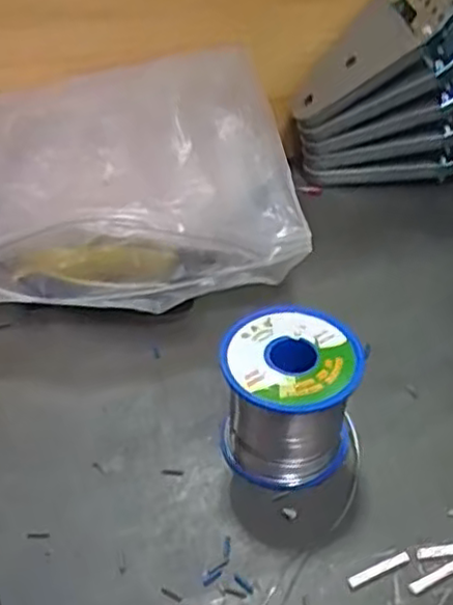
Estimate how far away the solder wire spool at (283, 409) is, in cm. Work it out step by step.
Endpoints: (292, 305), (292, 489)
Real size ≈ 9.1 cm
Apparent size = 489 − 305 = 184 px
Focal length ≈ 710 px
Depth = focal length × real size ÷ apparent size = 710 × 9.1 ÷ 184 = 35.1 cm
